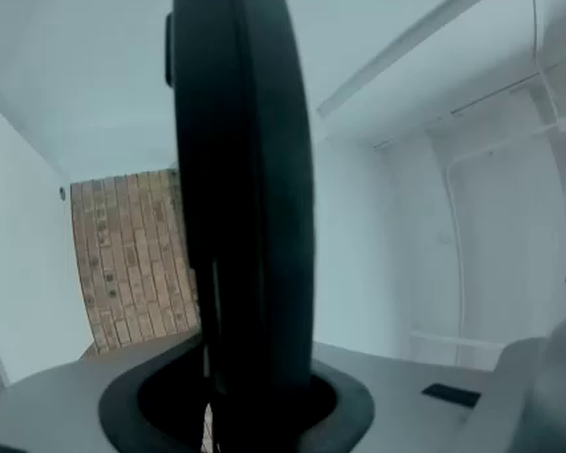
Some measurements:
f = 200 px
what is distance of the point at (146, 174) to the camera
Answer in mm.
From where the picture was taken, the point at (146, 174) is about 1043 millimeters away.
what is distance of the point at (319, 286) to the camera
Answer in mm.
From where the picture was taken, the point at (319, 286) is about 1513 millimeters away.
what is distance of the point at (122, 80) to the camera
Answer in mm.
From where the picture was taken, the point at (122, 80) is about 508 millimeters away.
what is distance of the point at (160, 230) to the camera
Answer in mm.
From where the picture was taken, the point at (160, 230) is about 1041 millimeters away.
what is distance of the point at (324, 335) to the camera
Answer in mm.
From where the picture was taken, the point at (324, 335) is about 1517 millimeters away.
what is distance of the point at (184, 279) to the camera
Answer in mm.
From where the picture was taken, the point at (184, 279) is about 1073 millimeters away.
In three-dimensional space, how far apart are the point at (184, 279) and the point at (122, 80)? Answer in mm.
The point at (122, 80) lies at a distance from the point at (184, 279) of about 1049 millimeters.
